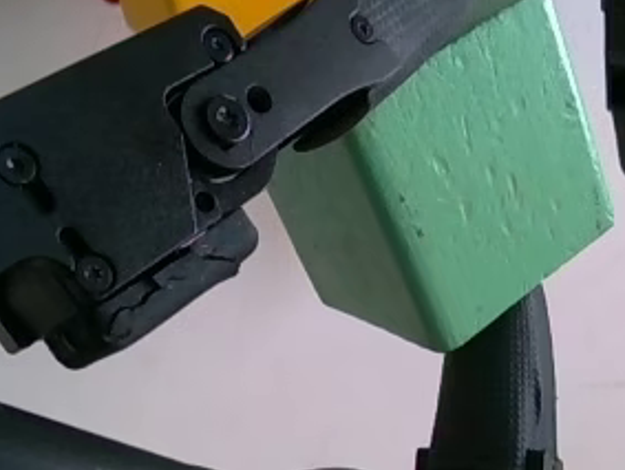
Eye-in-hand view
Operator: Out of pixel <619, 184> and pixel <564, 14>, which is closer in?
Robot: Pixel <564, 14>.
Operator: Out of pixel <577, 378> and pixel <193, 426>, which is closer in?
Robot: Pixel <193, 426>.
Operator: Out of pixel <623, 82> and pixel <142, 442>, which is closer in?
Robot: Pixel <623, 82>.
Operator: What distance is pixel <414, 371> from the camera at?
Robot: Approx. 0.484 metres.
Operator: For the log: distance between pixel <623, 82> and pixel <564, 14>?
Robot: Approx. 0.083 metres.
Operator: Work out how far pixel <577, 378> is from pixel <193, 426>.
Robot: Approx. 0.278 metres.
